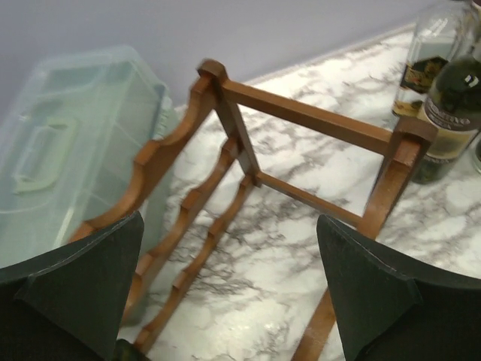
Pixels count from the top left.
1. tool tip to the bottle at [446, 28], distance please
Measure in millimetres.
384 millimeters
